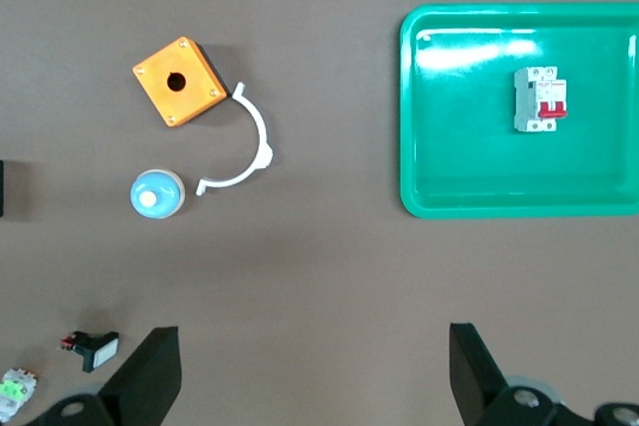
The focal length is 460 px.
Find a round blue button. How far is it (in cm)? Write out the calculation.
Pixel: (157, 192)
Opposite edges: (157, 170), (157, 217)
Apparent span = 217 - 170 = 47 px
True span ≈ 5.9 cm
Depth = focal length × true span / apparent span = 460 × 5.9 / 47 = 57.7 cm
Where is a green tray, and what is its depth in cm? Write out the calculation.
Pixel: (467, 166)
Opposite edges: (535, 4), (535, 215)
Apparent span = 215 - 4 = 211 px
True span ≈ 26.2 cm
Depth = focal length × true span / apparent span = 460 × 26.2 / 211 = 57.1 cm
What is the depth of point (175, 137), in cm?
59.3
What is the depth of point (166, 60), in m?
0.521
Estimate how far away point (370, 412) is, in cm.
65.0
